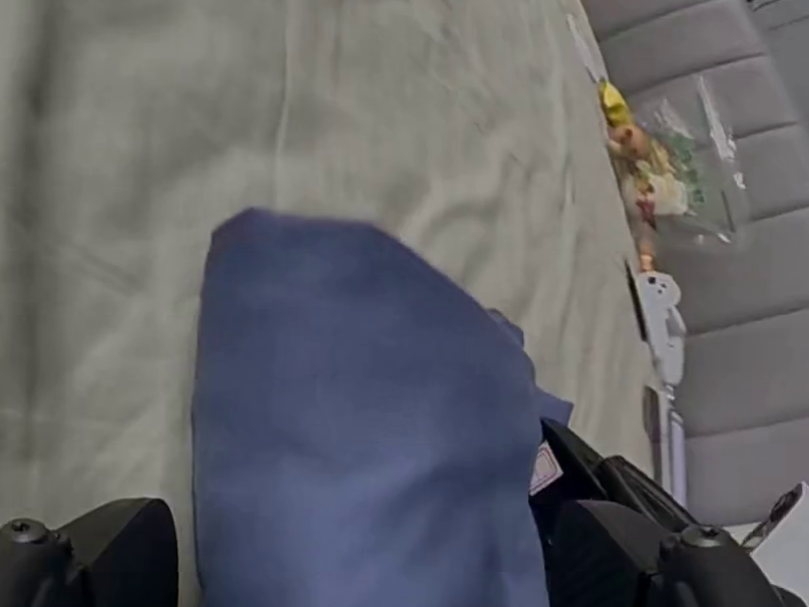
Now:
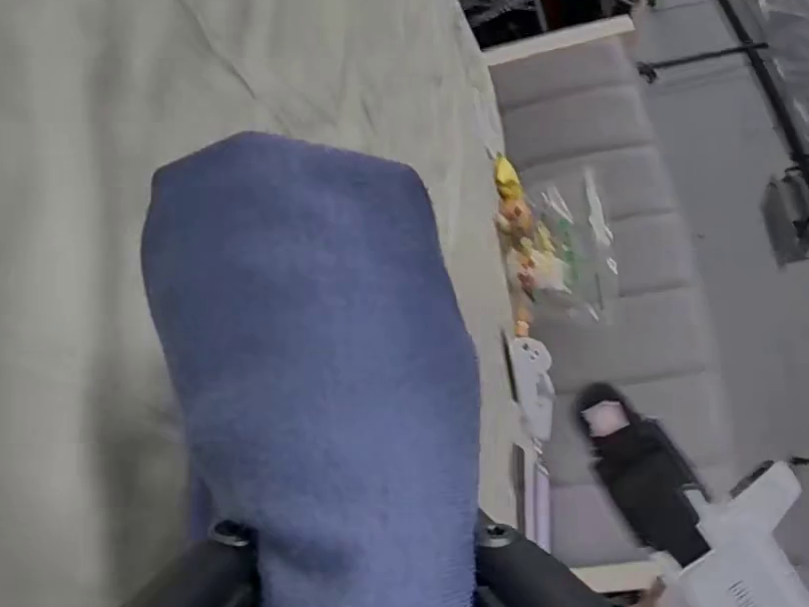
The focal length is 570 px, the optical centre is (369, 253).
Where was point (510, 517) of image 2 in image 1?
[649, 470]
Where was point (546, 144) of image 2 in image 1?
[653, 66]
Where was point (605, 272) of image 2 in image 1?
[733, 188]
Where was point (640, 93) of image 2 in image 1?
[742, 6]
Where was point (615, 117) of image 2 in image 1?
[721, 31]
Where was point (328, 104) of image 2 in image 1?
out of view
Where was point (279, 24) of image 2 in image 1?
out of view
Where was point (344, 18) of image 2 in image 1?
out of view
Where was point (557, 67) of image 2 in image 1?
out of view
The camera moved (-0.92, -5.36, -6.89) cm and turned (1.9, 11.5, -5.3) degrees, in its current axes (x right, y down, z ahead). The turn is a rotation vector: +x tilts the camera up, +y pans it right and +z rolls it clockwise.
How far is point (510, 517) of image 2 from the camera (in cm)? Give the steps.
Same point in image 1: (649, 470)
Lens distortion: too large to triangulate
Depth by eye ≈ 66.0 cm
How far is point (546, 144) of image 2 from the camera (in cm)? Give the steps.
Same point in image 1: (653, 66)
Lens distortion: too large to triangulate
Depth by eye ≈ 117.8 cm
